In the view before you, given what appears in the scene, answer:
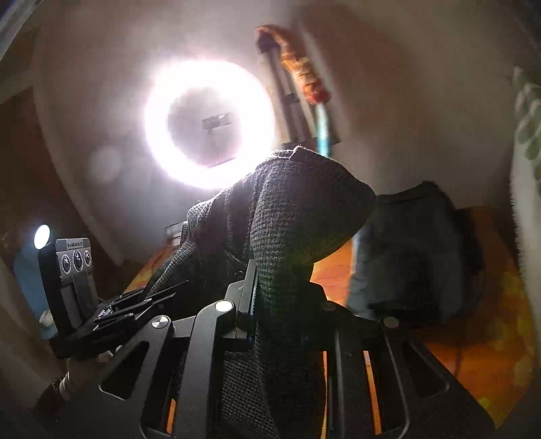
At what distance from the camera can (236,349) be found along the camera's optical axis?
63 mm

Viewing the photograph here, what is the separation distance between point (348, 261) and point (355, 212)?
0.361 meters

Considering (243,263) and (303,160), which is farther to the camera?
(243,263)

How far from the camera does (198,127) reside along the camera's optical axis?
1.426ft

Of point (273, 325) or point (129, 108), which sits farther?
point (129, 108)

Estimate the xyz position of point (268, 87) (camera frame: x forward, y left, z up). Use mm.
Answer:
(328, 4, 229)

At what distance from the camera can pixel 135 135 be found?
0.625 meters

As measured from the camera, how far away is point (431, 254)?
0.822ft

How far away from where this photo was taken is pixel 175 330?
6.4 cm

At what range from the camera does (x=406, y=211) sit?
323mm

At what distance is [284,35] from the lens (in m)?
0.254

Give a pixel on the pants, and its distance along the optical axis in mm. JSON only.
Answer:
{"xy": [298, 209], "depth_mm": 94}

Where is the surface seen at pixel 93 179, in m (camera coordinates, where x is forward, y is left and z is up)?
(0.908, 1.073, 0.210)

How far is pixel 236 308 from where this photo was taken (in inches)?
3.04

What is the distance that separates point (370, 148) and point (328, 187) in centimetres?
38.2

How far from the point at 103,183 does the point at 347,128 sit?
1.222 m

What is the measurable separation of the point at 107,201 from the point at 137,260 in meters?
0.548

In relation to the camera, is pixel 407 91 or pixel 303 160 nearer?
pixel 303 160
